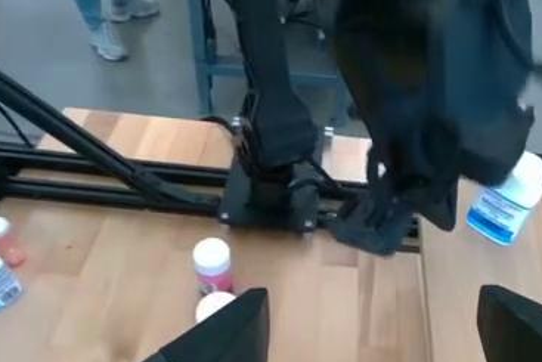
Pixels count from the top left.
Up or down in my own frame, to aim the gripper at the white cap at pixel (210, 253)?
down

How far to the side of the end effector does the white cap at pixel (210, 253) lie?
14.2 cm to the left

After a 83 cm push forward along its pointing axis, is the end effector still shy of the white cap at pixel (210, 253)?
no

